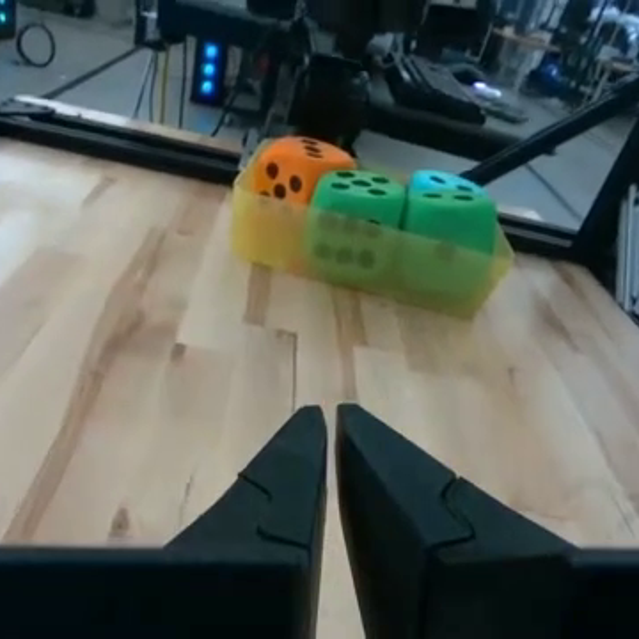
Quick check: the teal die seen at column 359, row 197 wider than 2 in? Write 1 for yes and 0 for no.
1
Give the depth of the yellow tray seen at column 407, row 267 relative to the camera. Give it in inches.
Around 19.8 in.
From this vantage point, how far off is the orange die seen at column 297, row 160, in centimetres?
Close to 55.4 cm.
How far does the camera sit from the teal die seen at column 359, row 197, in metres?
Approximately 0.489 m.
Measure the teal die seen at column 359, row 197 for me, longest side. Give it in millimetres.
Approximately 108 mm.
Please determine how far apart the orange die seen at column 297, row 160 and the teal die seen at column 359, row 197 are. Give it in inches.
My estimate is 3.8 in.
